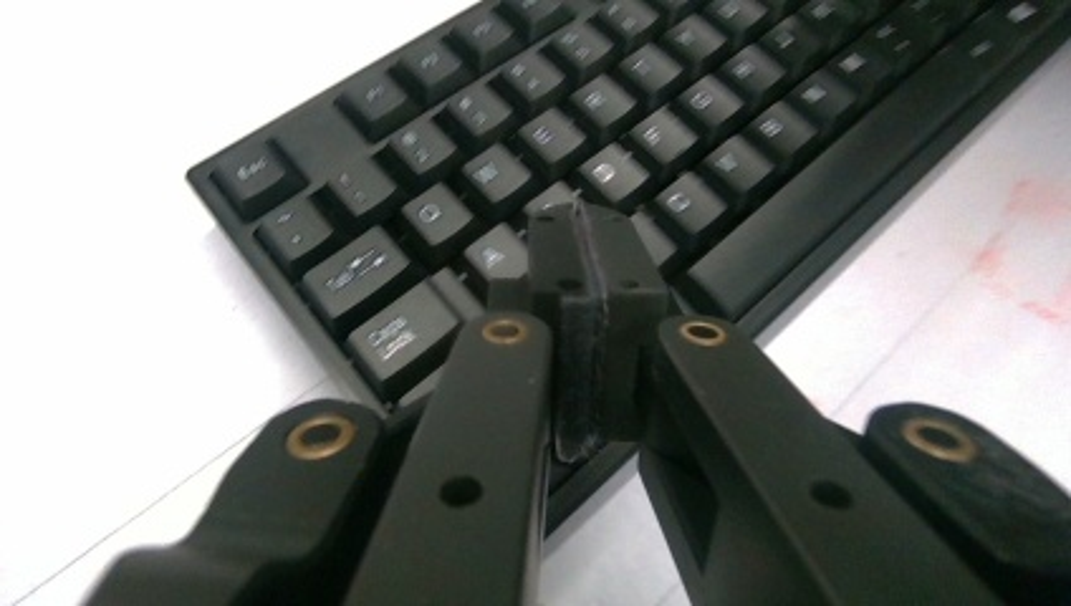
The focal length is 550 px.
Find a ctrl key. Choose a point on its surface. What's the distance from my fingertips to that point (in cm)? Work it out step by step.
Where the fingertips would meet: pixel (559, 279), depth: about 10.8 cm
Ctrl key: pixel (400, 344), depth: about 12.3 cm
Ahead = object depth - fingertip depth = 12.3 - 10.8 = 1.5 cm
Right of the fingertips: about -3.5 cm
Down from the fingertips: about 1.4 cm
Total distance = sqrt(ahead^2 + right^2 + down^2) = sqrt(1.5^2 + (-3.5)^2 + 1.4^2) = 4.1 cm
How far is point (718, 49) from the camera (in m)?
0.16
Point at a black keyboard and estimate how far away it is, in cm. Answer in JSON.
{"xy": [741, 119], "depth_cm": 15.5}
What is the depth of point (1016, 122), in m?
0.18
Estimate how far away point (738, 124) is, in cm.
15.5
